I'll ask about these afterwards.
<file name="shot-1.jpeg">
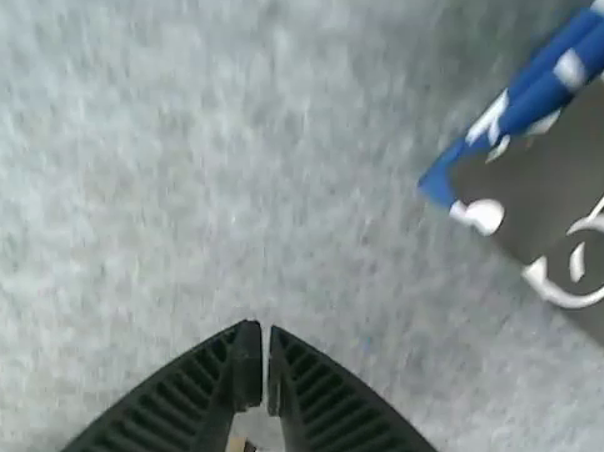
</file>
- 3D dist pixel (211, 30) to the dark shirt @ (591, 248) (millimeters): 126
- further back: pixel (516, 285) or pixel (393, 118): pixel (516, 285)
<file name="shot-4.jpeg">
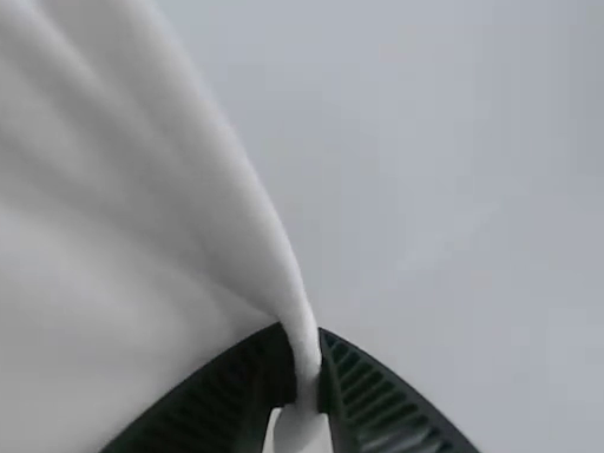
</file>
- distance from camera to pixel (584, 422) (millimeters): 311
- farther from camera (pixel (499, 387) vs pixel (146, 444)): pixel (499, 387)
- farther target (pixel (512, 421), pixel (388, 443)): pixel (512, 421)
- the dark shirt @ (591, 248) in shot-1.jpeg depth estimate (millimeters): 162
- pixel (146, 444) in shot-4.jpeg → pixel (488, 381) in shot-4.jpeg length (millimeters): 251
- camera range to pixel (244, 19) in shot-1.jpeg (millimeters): 166
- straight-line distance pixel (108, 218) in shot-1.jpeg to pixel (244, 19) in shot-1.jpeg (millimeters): 85
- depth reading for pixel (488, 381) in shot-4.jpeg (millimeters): 294
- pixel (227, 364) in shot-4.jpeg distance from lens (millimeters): 107
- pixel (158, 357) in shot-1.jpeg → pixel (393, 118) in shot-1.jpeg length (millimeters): 137
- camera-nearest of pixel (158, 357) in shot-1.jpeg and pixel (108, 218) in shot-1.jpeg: pixel (108, 218) in shot-1.jpeg
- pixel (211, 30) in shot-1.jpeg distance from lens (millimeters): 168
